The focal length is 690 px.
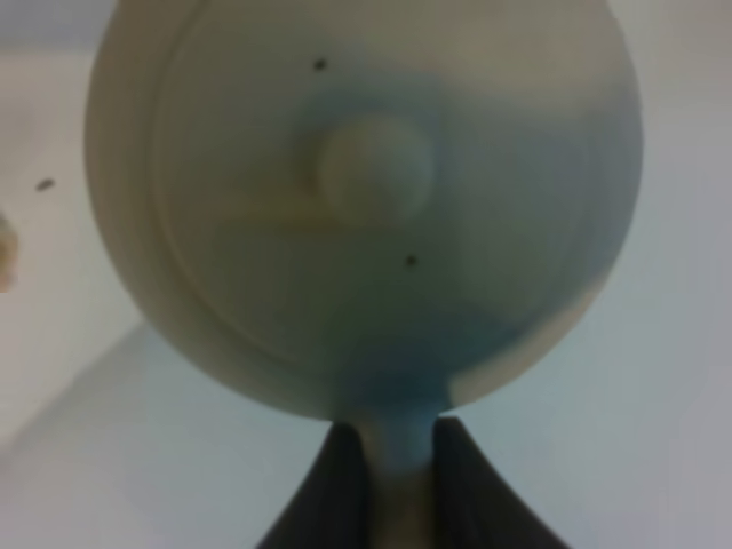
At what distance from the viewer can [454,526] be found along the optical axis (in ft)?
0.291

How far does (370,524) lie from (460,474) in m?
0.018

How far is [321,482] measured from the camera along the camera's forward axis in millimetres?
94

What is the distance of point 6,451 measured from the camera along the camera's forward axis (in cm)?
35.7

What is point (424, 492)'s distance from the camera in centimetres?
10.9

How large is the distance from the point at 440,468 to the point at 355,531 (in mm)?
17

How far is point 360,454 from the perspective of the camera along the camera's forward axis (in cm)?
10.3

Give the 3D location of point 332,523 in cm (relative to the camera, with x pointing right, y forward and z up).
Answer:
(-0.4, 8.5, -3.0)

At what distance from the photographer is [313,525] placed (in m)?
0.084

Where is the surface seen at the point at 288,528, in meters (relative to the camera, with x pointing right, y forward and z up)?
(-0.010, 0.084, -0.031)

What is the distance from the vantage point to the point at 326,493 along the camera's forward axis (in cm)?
9.2

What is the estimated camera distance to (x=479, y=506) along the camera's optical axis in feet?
0.285

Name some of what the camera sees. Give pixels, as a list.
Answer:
- brown teapot (353, 195)
